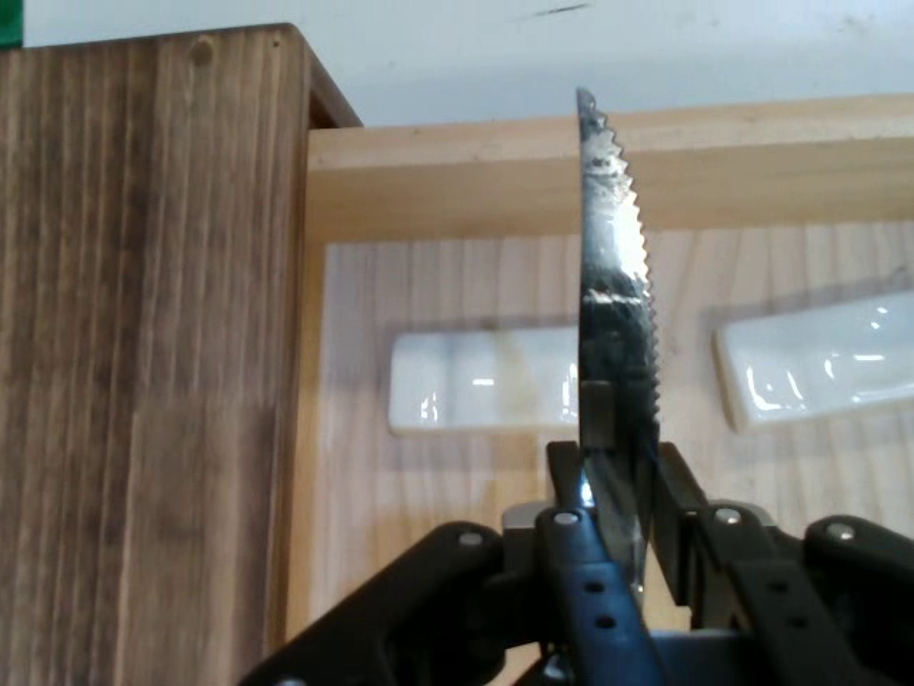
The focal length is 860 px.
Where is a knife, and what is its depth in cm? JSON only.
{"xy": [617, 358], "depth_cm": 16.7}
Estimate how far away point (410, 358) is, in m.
0.359
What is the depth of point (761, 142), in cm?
28.8
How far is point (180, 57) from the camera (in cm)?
30.4
